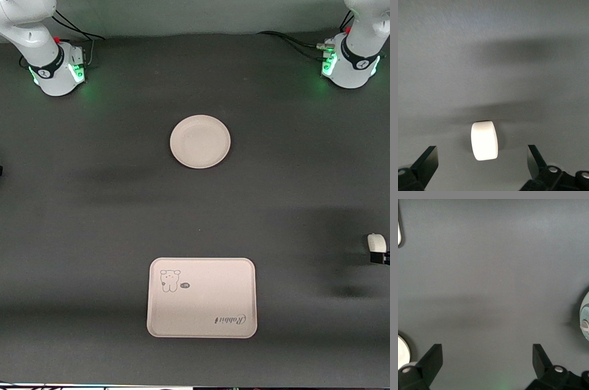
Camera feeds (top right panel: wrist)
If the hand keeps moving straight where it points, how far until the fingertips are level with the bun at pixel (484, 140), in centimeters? 5.7 cm
